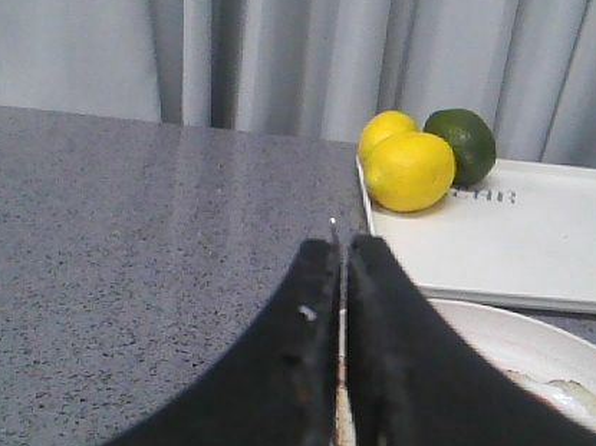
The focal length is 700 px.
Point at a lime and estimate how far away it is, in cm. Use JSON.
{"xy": [463, 129], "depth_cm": 62.5}
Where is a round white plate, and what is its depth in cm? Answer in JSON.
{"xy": [530, 346], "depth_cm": 37.8}
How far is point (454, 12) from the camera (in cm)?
71.8
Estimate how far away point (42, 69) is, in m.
0.72
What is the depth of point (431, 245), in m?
0.52
